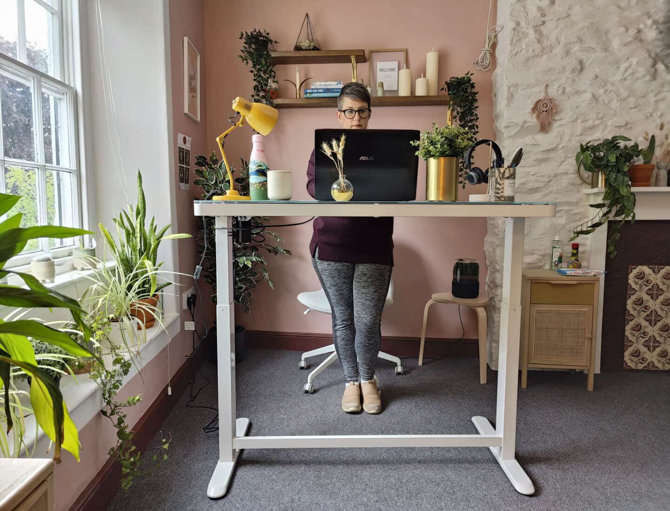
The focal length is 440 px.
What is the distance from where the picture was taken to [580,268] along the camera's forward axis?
2719 mm

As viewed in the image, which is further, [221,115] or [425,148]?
[221,115]

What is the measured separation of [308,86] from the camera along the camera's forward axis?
9.98 feet

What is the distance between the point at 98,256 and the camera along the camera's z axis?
7.47ft

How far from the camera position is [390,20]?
2963 millimetres

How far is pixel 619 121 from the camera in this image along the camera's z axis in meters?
2.70

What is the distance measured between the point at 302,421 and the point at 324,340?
3.46 feet

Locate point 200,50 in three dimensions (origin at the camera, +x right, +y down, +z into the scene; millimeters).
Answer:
(-901, -1373, 2977)

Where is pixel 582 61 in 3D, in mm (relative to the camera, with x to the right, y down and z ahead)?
(1492, -1170, 2684)

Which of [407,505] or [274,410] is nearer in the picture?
[407,505]

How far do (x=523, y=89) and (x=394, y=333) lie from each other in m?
1.78

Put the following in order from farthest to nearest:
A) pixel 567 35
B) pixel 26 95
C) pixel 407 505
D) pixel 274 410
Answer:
pixel 567 35, pixel 274 410, pixel 26 95, pixel 407 505

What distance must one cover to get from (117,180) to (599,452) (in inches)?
103

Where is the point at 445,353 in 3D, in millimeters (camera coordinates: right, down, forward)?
(767, 684, 3100)

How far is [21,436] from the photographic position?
1050 mm

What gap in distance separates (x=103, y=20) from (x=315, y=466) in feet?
7.76

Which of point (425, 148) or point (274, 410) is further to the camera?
point (274, 410)

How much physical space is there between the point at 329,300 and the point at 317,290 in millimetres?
863

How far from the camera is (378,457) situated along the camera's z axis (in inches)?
72.4

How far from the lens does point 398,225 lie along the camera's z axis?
3.10m

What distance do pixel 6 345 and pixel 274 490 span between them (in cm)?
116

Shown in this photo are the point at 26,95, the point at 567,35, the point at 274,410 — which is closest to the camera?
the point at 26,95

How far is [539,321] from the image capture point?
2.55m
